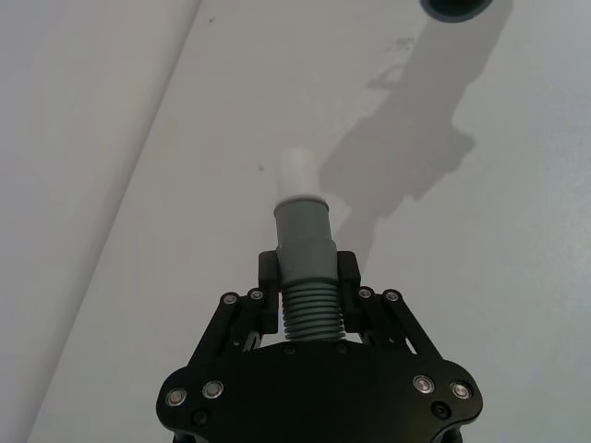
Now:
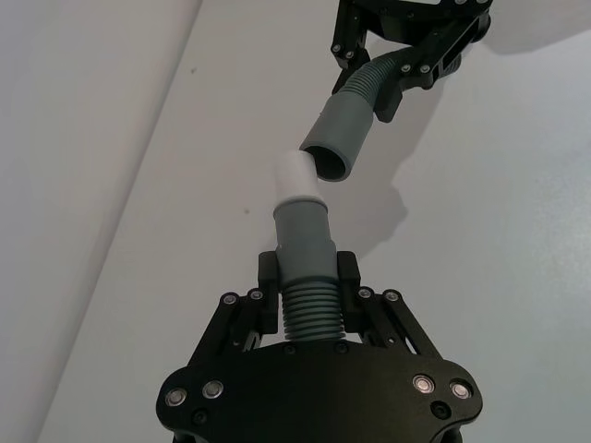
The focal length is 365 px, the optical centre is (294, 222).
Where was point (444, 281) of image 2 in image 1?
[466, 249]
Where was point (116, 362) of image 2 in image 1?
[124, 315]
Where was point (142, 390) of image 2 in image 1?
[148, 344]
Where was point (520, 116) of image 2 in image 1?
[567, 72]
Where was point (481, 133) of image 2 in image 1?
[520, 91]
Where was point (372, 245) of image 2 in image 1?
[391, 209]
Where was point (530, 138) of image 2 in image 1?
[577, 98]
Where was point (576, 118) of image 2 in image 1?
out of view
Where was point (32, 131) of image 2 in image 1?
[41, 76]
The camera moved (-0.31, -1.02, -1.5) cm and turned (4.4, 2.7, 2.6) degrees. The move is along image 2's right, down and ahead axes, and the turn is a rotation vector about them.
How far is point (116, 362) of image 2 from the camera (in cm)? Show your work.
Match in image 1: (124, 315)
Lens distortion: small
Corrected for the turn = (124, 315) rotated by (-4.4, -2.7, -2.6) degrees = (103, 357)
Shift in x = 103 - 116 = -13 px
Pixels from centre = 103 - 294 = -191 px
Depth = (focal length * move right - pixels from centre * move ahead) / shift = (365 * (-0.31) - (-191) * (-1.5)) / (-13) = (-113.15 - 286.5) / (-13) = -399.65 / (-13) = 30.7 cm
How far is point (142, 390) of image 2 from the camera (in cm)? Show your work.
Match in image 1: (148, 344)
Lens distortion: small
Corrected for the turn = (148, 344) rotated by (-4.4, -2.7, -2.6) degrees = (129, 386)
Shift in x = 129 - 142 = -13 px
Pixels from centre = 129 - 294 = -165 px
Depth = (focal length * move right - pixels from centre * move ahead) / shift = (365 * (-0.31) - (-165) * (-1.5)) / (-13) = (-113.15 - 247.5) / (-13) = -360.65 / (-13) = 27.7 cm
